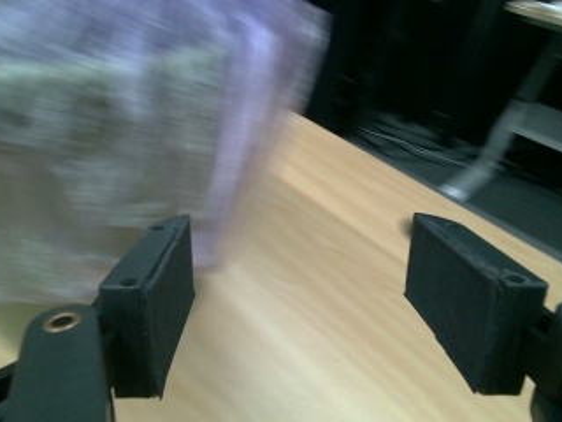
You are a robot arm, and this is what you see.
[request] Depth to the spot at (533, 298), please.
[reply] 0.069 m.
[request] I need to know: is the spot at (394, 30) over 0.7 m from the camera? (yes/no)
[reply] Yes.
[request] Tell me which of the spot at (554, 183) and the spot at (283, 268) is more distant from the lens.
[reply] The spot at (554, 183).
